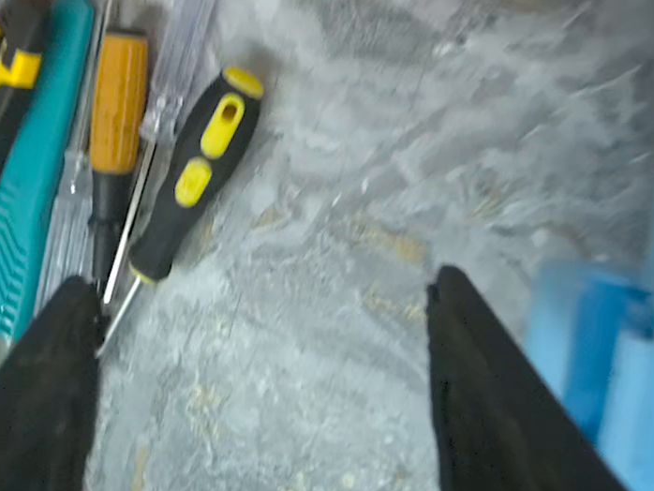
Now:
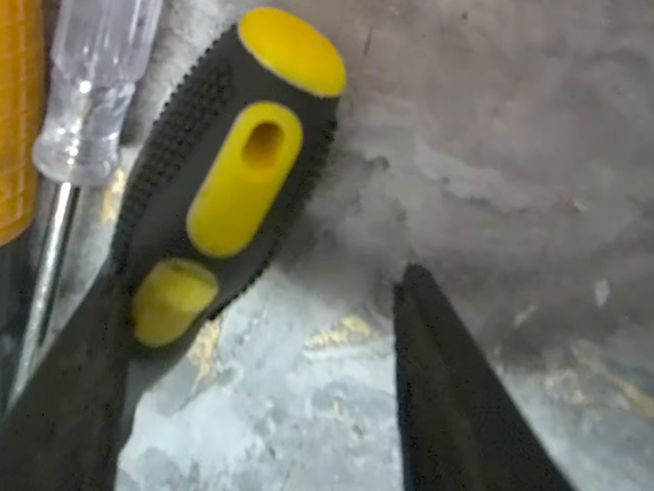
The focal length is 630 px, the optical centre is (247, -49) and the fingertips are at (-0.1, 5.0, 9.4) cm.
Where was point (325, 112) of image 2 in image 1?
[254, 104]
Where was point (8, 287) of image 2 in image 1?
[120, 196]
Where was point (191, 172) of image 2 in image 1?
[202, 124]
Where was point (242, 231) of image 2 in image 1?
[222, 146]
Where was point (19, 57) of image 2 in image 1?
[136, 87]
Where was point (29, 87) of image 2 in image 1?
[139, 100]
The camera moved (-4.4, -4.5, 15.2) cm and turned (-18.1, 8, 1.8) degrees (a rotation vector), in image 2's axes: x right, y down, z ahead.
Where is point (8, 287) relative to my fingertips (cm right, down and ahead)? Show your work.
In image 1: (120, 196)
Lens distortion: small
With the camera's turn undone = (120, 196) rotated by (18.1, -8, -1.8) degrees = (41, -5)
Parallax in y = -5 - 287 = -292 px
Pixels from centre = -5 - (-49) = 44 px
Depth = (focal length * move down - pixels from centre * move ahead) / parallax = (630 * (-4.5) - 44 * 15.2) / (-292) = (-2835 - 668.8) / (-292) = -3503.8 / (-292) = 12.0 cm
Right of the camera ~ -4.5 cm
Down from the camera ~ 6.0 cm
Offset = (right, down, depth) - fingertips = (-4.5, 6.0, 12.0) - (-0.1, 5.0, 9.4) = (-4.4, 1.0, 2.6) cm
Between the fingers? no
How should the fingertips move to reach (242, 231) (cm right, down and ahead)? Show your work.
In image 1: (222, 146)
Lens distortion: small
With the camera's turn undone = (222, 146) rotated by (18.1, -8, -1.8) degrees = (138, -56)
Parallax in y = -56 - 231 = -287 px
Pixels from centre = -56 - (-49) = -7 px
Depth = (focal length * move down - pixels from centre * move ahead) / parallax = (630 * (-4.5) - (-7) * 15.2) / (-287) = (-2835 - (-106.4)) / (-287) = -2728.6 / (-287) = 9.5 cm
Right of the camera ~ -0.1 cm
Down from the camera ~ 4.0 cm
Offset = (right, down, depth) - fingertips = (-0.1, 4.0, 9.5) - (-0.1, 5.0, 9.4) = (0.0, -1.0, 0.1) cm
Between the fingers? maybe
